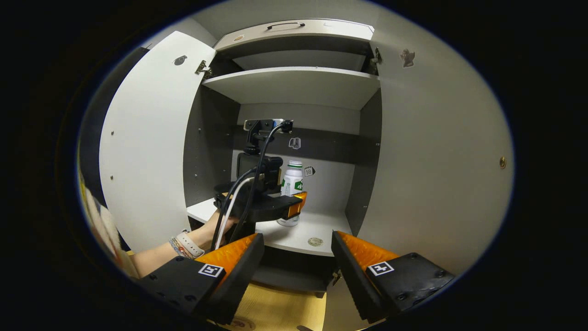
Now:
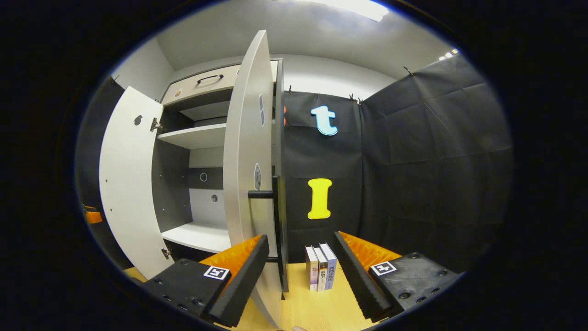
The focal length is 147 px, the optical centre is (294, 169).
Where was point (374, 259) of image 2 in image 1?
on the gripper
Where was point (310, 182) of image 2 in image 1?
hidden
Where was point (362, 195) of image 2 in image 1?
hidden
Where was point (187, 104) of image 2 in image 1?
[246, 51]
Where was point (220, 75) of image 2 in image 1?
[301, 23]
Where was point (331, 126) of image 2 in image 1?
hidden
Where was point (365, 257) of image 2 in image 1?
on the gripper
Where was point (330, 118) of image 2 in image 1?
hidden
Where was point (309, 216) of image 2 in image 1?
hidden
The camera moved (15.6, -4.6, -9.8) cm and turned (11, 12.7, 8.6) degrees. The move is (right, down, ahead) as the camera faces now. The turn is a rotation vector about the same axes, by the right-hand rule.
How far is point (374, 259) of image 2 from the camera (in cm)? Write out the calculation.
Same point in image 1: it moves with the camera, so can't triangulate
Depth ≈ 7.5 cm
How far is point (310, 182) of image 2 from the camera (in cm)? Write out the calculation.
Same point in image 1: hidden, so can't triangulate
Depth ≈ 93.8 cm
